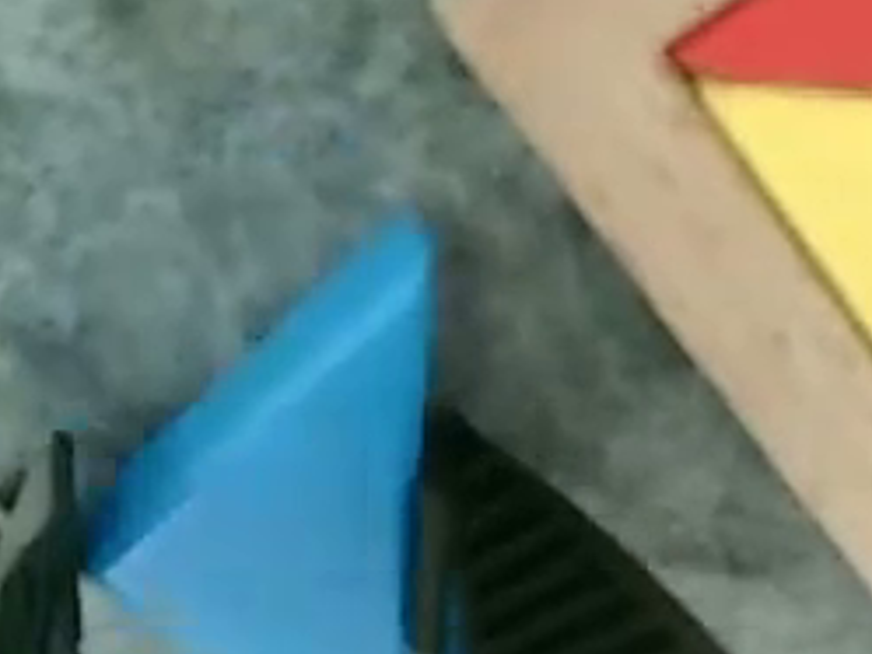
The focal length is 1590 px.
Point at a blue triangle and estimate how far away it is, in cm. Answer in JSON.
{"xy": [309, 403], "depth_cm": 10.6}
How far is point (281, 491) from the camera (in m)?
0.11
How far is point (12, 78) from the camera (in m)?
0.10
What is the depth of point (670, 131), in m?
0.10
